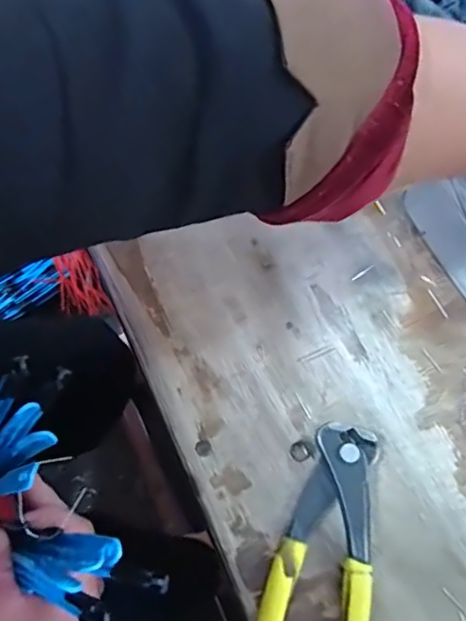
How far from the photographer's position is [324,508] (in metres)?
0.286

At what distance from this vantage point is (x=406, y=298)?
340 mm

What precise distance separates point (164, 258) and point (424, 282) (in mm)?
150

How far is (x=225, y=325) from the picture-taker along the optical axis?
0.321 m

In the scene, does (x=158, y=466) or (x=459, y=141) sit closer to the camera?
(x=459, y=141)

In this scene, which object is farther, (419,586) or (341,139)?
(419,586)

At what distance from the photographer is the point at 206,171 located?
0.188m

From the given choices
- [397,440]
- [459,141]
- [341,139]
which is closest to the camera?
[341,139]

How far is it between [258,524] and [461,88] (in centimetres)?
21.4

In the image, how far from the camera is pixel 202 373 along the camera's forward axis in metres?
0.308

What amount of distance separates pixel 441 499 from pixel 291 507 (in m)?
0.076

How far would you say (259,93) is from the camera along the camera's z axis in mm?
179

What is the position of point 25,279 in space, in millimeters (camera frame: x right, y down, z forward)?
(-317, -48, 816)

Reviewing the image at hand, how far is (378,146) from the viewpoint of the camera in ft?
0.691

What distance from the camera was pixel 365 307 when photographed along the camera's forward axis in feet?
1.101

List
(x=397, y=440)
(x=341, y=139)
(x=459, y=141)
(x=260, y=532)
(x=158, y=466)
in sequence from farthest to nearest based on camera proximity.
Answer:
(x=158, y=466)
(x=397, y=440)
(x=260, y=532)
(x=459, y=141)
(x=341, y=139)

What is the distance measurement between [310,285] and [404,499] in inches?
4.81

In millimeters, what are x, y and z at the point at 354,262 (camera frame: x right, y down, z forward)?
(67, -28, 345)

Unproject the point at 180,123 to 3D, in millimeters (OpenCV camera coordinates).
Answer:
(-17, -56, 169)

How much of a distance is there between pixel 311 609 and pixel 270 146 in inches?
8.33

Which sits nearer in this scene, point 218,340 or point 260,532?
point 260,532

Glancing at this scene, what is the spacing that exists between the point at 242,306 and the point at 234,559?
0.132 metres

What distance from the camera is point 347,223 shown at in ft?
1.153
